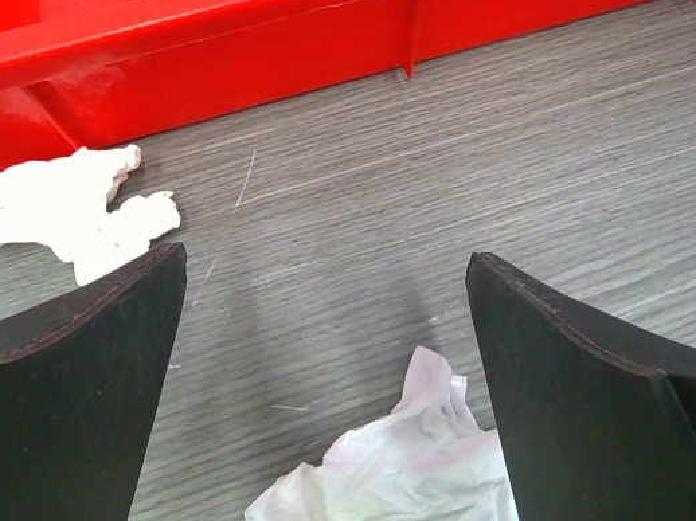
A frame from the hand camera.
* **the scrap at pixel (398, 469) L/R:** right
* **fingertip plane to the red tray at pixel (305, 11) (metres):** 0.08
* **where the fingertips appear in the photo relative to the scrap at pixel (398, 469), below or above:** above
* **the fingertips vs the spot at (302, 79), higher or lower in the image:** lower
